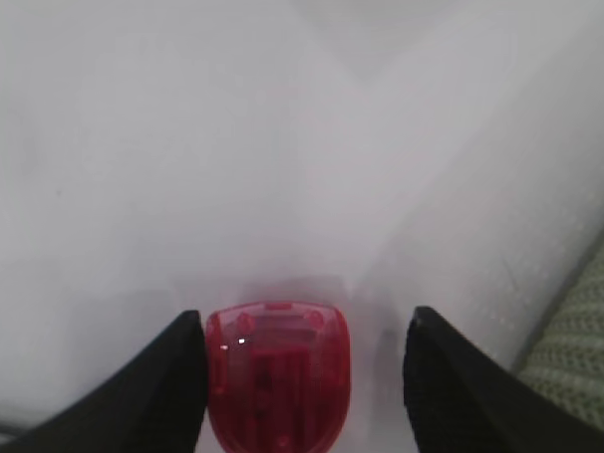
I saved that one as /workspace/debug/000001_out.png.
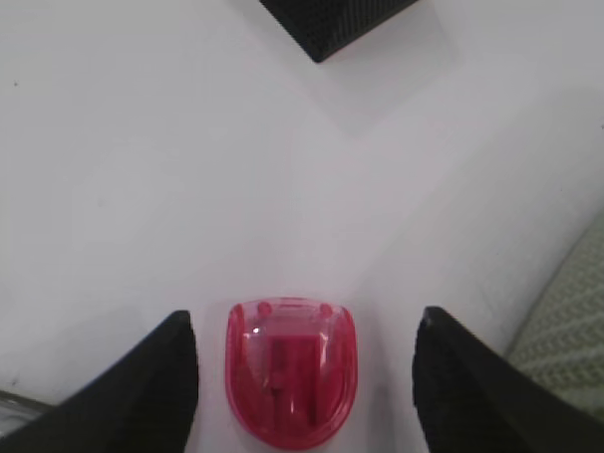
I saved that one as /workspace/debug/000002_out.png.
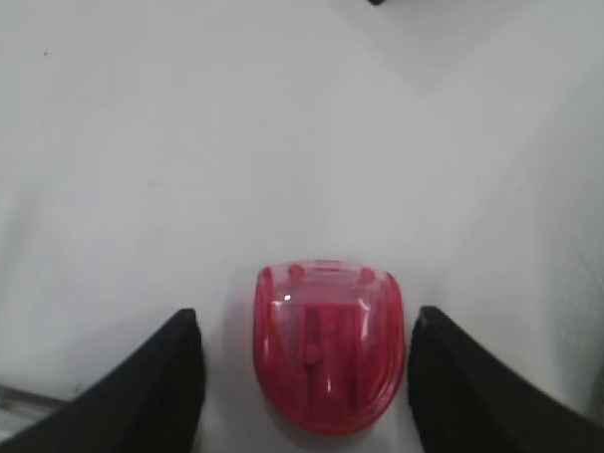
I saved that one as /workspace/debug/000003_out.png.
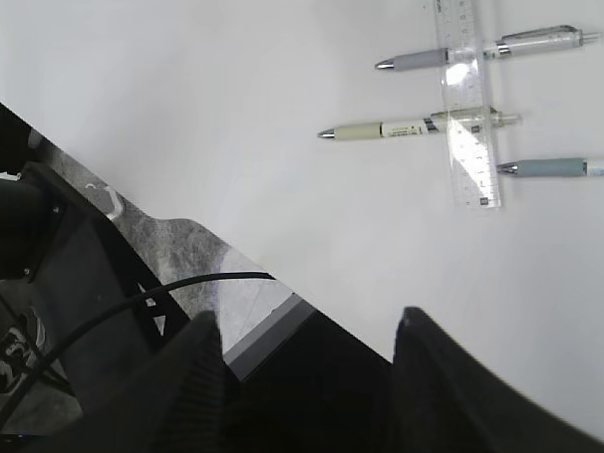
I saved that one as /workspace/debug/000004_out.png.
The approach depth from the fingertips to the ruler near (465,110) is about twenty-four centimetres.
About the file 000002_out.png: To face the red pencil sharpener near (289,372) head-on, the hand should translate zero centimetres left and two centimetres down.
